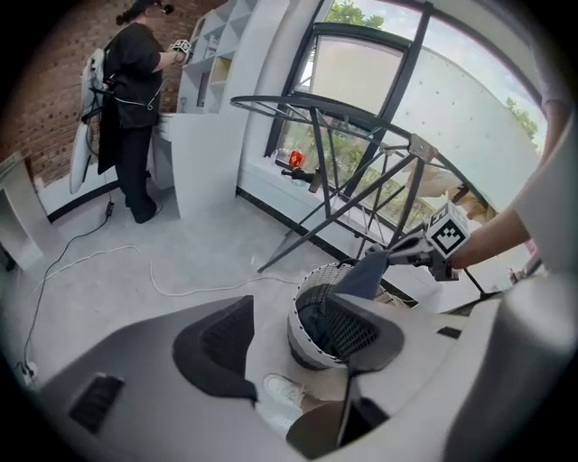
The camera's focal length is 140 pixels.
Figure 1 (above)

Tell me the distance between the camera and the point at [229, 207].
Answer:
1214 millimeters from the camera.
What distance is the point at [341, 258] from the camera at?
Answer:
About 1095 millimeters from the camera.
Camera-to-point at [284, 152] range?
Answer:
Depth: 1349 millimeters.
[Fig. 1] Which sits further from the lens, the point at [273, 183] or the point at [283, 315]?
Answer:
That would be the point at [273, 183].
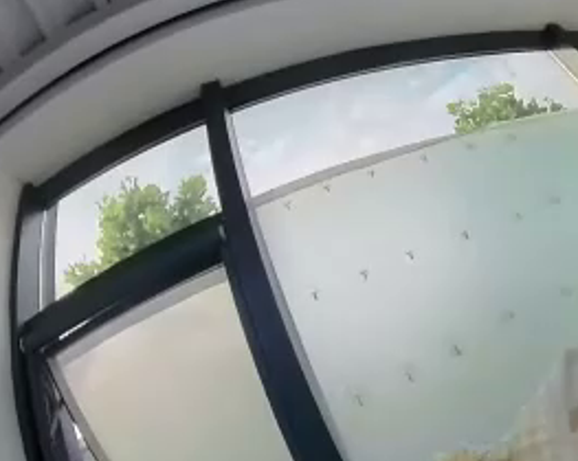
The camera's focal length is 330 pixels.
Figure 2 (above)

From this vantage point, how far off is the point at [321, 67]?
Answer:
Approximately 1407 millimeters.
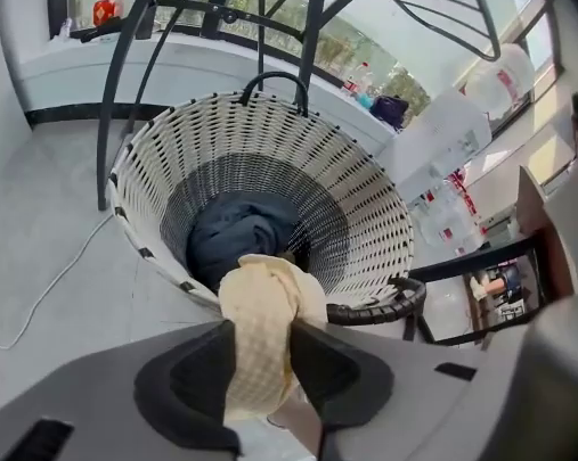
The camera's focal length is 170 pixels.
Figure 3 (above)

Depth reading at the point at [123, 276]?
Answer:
Its depth is about 321 millimeters.
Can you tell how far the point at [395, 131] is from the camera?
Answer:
Around 1014 millimeters.
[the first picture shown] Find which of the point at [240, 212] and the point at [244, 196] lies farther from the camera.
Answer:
Farther: the point at [244, 196]
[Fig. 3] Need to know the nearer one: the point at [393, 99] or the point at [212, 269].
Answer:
The point at [212, 269], by the look of it.
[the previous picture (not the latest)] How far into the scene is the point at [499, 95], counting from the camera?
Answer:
About 1194 millimeters.
